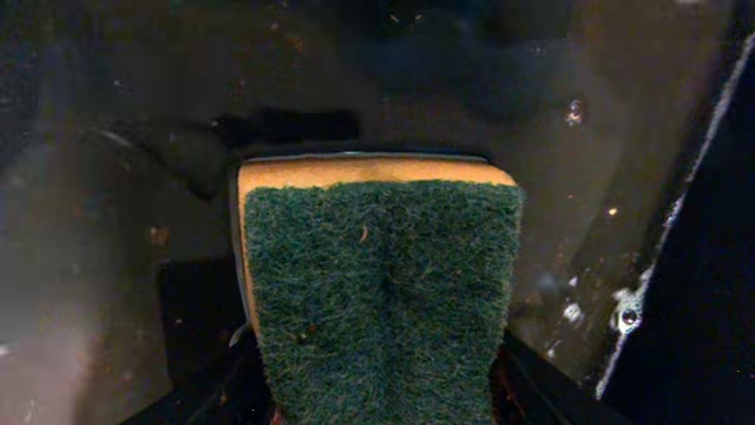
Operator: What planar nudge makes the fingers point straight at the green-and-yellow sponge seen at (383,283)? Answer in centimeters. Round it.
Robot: right 0 / up 3
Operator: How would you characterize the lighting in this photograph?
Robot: Dim, with some reflections.
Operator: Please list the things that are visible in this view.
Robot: A sponge with a scouring pad, a dark shiny surface, and small droplets or specks are visible.
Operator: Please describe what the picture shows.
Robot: The picture shows a close view of a sponge with a dark green scouring side and an orange-yellow foam side, above a dark, glossy surface marked with specks and droplets.
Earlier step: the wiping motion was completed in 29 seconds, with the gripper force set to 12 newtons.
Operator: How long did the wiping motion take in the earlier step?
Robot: The wiping motion took 29 seconds.
